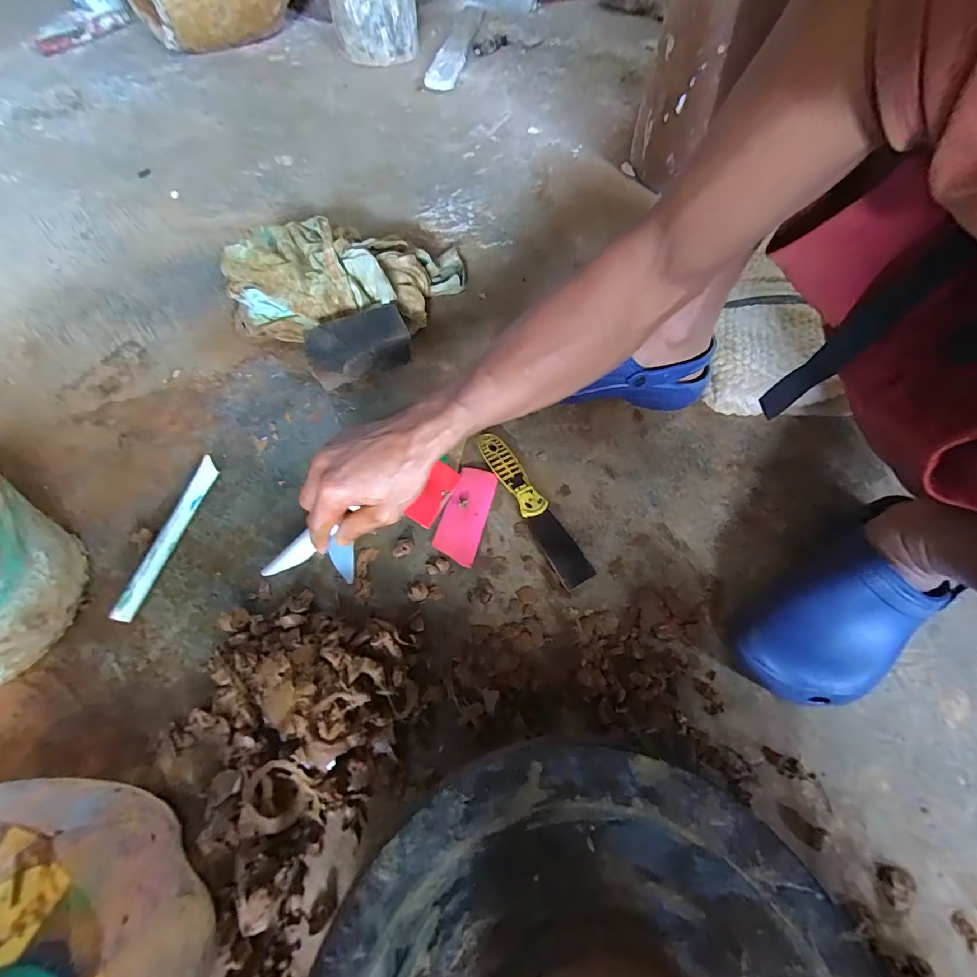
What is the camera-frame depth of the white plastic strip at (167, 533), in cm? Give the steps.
Opposite edges: (214, 463), (117, 622)
Physical span across the line of sight: about 18.7 cm
Apparent span = sqrt((214 - 117)^2 + (622 - 463)^2) = 186 px
Focal length: about 430 px
Distance = focal length * physical span / apparent span = 430 * 18.7 / 186 = 43.2 cm
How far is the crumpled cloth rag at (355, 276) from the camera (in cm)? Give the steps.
Opposite edges: (225, 285), (465, 267)
Physical span across the line of sight: about 32.0 cm
Apparent span = sqrt((465 - 225)^2 + (285 - 267)^2) = 241 px
Distance = focal length * physical span / apparent span = 430 * 32.0 / 241 = 57.1 cm
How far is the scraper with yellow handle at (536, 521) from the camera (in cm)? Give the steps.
Opposite edges: (483, 433), (583, 583)
Physical span across the line of sight: about 19.5 cm
Apparent span = sqrt((583 - 483)^2 + (583 - 433)^2) = 180 px
Distance = focal length * physical span / apparent span = 430 * 19.5 / 180 = 46.6 cm
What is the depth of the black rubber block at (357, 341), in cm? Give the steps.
Opposite edges: (308, 363), (408, 328)
Physical span across the line of sight: about 12.9 cm
Apparent span = sqrt((408 - 308)^2 + (363 - 328)^2) = 106 px
Distance = focal length * physical span / apparent span = 430 * 12.9 / 106 = 52.3 cm
